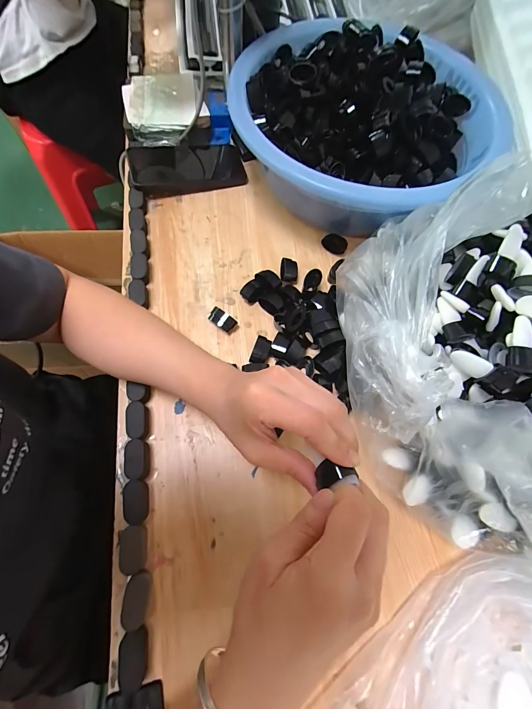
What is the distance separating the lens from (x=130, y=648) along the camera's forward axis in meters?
0.244

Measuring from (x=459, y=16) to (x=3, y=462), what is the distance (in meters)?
0.886

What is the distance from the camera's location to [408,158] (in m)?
0.401

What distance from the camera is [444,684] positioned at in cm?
24.4

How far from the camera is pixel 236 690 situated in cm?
15.9

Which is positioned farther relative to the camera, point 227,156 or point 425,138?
point 227,156

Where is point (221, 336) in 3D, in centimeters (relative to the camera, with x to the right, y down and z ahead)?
(-5.3, -2.2, 36.7)

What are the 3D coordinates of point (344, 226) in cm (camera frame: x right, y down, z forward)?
(11.0, -17.8, 42.9)

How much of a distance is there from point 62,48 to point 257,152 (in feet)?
1.863

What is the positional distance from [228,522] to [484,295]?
36.8 centimetres

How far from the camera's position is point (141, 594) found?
256mm

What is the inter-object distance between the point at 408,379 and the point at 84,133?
0.892 meters

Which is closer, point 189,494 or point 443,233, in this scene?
point 443,233

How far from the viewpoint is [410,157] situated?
401 mm

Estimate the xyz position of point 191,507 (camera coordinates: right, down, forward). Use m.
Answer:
(-0.071, 0.147, 0.297)

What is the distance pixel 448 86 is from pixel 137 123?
17.87 inches

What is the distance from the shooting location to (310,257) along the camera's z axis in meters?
0.427

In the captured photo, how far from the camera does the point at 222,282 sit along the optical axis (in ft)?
1.301

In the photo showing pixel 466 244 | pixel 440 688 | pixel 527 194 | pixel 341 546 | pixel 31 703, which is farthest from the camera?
pixel 31 703

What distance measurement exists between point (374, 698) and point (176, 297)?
42.4cm

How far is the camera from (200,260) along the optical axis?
0.408m

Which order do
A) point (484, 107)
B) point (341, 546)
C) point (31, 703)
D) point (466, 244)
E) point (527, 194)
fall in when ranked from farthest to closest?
1. point (31, 703)
2. point (484, 107)
3. point (466, 244)
4. point (527, 194)
5. point (341, 546)

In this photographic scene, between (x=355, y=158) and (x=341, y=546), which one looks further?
(x=355, y=158)
